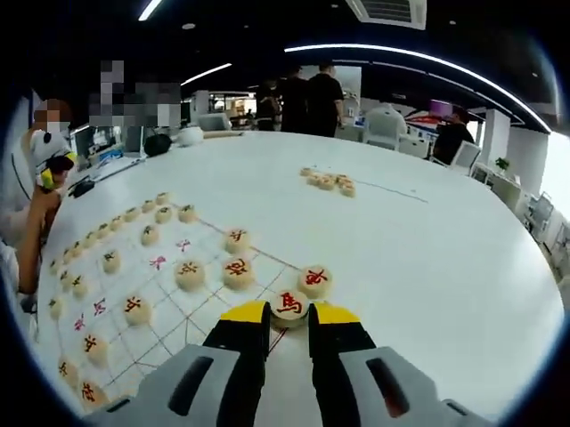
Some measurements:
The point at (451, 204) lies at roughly 29.3 centimetres from the camera.
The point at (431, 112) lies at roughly 194.6 centimetres from the camera.
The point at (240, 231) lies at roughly 18.8 centimetres from the camera.
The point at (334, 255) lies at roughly 17.8 centimetres from the camera.
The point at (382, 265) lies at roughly 16.4 centimetres from the camera.
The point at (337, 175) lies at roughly 35.2 centimetres from the camera.
